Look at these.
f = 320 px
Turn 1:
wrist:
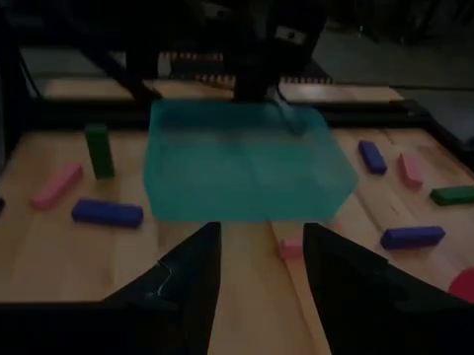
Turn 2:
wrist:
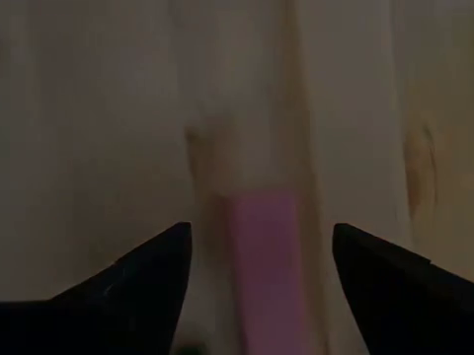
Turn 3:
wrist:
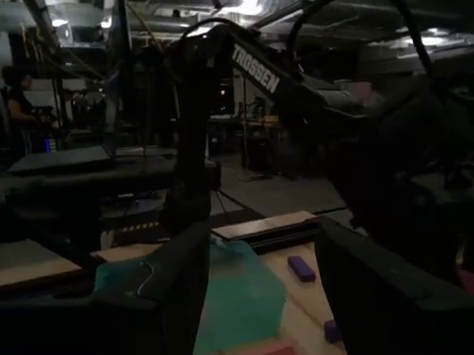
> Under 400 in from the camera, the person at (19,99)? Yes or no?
yes
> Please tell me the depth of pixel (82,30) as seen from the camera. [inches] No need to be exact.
185 in
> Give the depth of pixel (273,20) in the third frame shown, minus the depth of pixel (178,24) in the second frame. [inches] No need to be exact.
180 in
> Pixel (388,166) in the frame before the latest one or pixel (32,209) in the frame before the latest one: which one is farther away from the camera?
pixel (388,166) in the frame before the latest one
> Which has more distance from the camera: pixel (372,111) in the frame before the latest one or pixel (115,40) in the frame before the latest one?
pixel (372,111) in the frame before the latest one
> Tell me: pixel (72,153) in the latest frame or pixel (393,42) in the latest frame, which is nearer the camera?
pixel (72,153) in the latest frame
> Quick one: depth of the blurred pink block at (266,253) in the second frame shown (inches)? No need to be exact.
5 in
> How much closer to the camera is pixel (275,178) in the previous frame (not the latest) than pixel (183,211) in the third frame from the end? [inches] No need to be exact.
10 in
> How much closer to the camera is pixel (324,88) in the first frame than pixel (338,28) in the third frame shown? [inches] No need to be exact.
183 in
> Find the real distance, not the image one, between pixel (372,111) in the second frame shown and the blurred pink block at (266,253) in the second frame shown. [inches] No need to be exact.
3 in
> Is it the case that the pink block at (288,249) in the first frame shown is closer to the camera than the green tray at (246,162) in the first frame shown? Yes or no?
yes
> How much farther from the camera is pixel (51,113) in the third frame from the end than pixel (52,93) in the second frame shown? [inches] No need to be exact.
15 in
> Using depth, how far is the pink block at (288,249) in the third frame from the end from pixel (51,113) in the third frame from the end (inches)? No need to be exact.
17 in
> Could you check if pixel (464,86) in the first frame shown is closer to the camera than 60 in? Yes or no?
no
